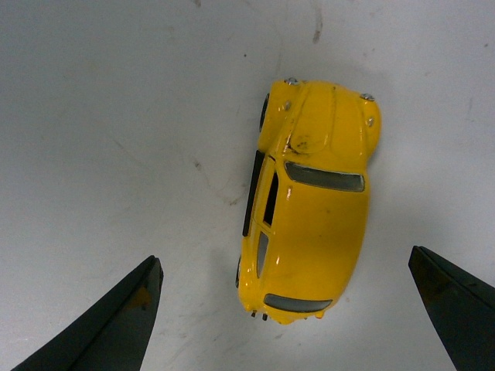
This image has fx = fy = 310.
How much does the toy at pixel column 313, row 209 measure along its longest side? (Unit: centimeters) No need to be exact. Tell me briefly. The length of the toy at pixel column 313, row 209 is about 9 cm.
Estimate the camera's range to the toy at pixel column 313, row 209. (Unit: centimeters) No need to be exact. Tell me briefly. In camera coordinates, the toy at pixel column 313, row 209 has a depth of 10 cm.
